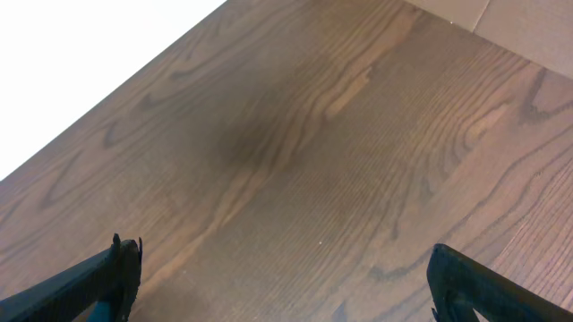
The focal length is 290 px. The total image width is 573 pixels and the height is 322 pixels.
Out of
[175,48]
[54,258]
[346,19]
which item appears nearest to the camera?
[54,258]

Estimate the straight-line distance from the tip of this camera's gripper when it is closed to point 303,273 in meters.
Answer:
0.300

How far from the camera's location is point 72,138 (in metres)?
0.517

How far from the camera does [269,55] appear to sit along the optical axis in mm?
524

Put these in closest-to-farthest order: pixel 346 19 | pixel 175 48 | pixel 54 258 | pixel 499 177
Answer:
1. pixel 499 177
2. pixel 54 258
3. pixel 346 19
4. pixel 175 48

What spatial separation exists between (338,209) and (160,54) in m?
0.452

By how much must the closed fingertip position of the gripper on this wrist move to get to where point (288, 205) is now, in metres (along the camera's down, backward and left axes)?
(0.029, -0.315, -0.007)

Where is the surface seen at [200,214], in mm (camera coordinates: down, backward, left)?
(79, -423, 122)

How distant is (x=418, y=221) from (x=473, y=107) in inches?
7.69

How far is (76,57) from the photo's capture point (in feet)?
1.517

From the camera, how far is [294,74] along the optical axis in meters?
0.498

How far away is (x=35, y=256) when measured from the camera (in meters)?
0.437

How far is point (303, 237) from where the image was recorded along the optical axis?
38.9cm

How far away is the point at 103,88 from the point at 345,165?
455 mm

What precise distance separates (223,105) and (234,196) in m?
0.164

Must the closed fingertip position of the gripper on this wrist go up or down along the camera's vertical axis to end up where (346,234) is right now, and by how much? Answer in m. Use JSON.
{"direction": "down", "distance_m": 0.064}

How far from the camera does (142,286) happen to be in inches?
15.55

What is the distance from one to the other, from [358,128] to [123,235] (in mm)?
387

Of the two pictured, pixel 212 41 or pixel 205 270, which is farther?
pixel 212 41

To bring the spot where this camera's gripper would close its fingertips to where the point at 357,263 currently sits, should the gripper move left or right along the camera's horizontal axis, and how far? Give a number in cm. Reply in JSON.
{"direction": "right", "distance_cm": 9.4}

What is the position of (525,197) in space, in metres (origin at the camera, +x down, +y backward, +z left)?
(0.048, -0.369, -0.311)

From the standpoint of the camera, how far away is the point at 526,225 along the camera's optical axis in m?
0.356

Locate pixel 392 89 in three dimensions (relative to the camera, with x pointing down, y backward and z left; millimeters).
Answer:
(-111, -458, -172)

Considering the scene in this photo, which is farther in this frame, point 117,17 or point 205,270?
point 117,17

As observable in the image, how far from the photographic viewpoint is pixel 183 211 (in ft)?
1.409

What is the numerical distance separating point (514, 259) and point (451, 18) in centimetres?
38.8
